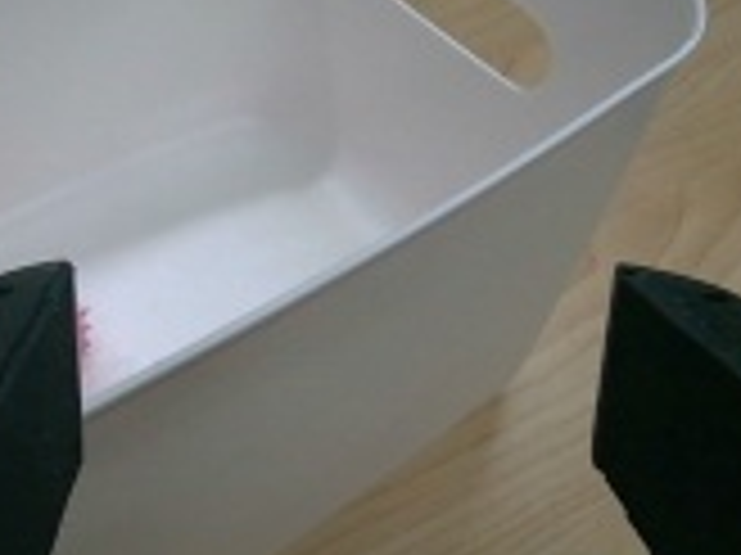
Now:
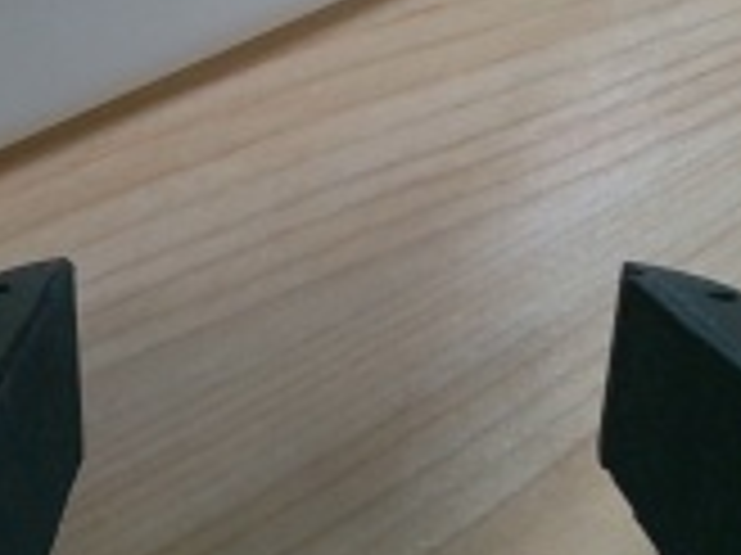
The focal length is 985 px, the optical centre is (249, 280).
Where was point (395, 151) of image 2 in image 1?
out of view
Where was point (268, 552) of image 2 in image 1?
out of view
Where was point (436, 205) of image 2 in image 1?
out of view
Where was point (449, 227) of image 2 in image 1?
out of view
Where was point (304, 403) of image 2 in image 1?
out of view
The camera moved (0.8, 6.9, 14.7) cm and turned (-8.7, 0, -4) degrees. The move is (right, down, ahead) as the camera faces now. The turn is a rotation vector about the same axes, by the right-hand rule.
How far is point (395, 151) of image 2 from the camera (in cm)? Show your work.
In image 1: out of view, so can't triangulate
Depth by eye ~ 15.4 cm
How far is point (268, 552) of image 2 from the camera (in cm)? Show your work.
In image 1: out of view, so can't triangulate
Depth by eye ~ 12.2 cm
